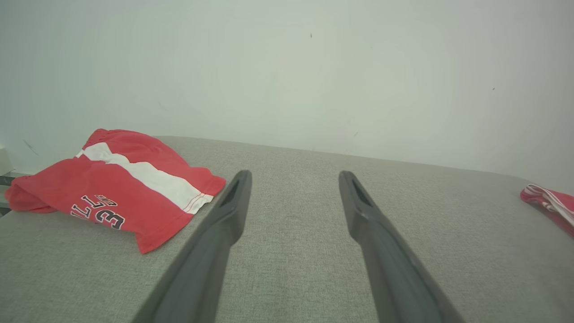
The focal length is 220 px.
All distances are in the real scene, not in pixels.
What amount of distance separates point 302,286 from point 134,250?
0.177 meters

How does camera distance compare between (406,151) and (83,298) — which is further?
(406,151)

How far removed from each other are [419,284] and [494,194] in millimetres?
511

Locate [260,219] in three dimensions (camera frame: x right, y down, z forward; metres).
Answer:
(-0.034, 0.061, 0.273)

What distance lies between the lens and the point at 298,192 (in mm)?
327

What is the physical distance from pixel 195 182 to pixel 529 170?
1.115 m

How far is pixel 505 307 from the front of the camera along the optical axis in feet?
0.697

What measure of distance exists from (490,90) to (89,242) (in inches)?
37.68

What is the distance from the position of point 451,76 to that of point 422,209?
0.494 metres

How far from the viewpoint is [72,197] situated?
0.230 meters

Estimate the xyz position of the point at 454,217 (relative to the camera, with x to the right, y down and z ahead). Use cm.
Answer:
(25.2, 7.2, 32.3)

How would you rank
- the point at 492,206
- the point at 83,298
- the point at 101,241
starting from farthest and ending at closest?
the point at 492,206, the point at 101,241, the point at 83,298

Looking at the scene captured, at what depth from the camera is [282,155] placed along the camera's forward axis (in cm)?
44.8

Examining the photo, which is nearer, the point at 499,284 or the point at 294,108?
the point at 499,284

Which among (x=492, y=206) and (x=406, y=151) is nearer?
(x=492, y=206)

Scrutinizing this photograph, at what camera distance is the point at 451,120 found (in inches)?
26.10

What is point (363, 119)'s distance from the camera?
655mm

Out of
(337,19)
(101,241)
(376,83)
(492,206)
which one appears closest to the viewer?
(101,241)

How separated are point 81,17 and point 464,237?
0.932 metres

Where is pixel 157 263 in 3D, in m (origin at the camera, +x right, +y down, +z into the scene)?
(-0.130, 0.093, 0.212)

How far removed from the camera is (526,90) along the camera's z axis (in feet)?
2.037

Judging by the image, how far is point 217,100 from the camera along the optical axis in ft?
2.033

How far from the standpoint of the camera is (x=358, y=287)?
215 millimetres
